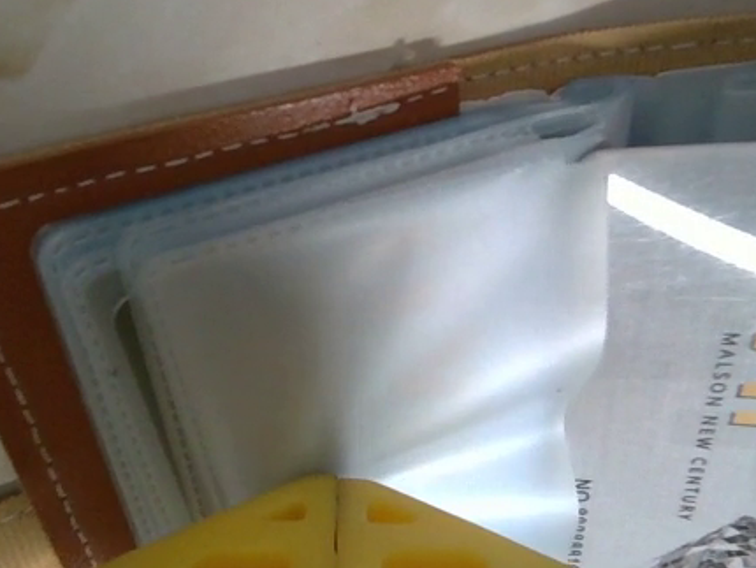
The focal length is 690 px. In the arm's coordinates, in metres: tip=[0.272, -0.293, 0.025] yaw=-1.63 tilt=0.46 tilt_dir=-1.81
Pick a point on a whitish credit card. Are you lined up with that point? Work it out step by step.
Whitish credit card: pixel (737, 361)
Where the gripper would land: (302, 455)
Error right in the picture: about 0.051 m
Error up in the picture: about 0.021 m
Picture right, in the arm's axes = (cos(yaw), sin(yaw)) = (cos(-1.63), sin(-1.63)) = (-0.059, -0.998)
Picture up, in the arm's axes = (-sin(yaw), cos(yaw)) = (0.998, -0.059)
Move = error right * picture right + error up * picture up = 0.051 * (-0.059, -0.998) + 0.021 * (0.998, -0.059) = (0.018, -0.052) m
Goal = tip + move = (0.272, -0.293) + (0.018, -0.052) = (0.290, -0.345) m
Distance to move = sqrt(0.018^2 + (-0.052)^2) = 0.055 m
Lined up (within 0.02 m)? 0.055 >= 0.02, so no
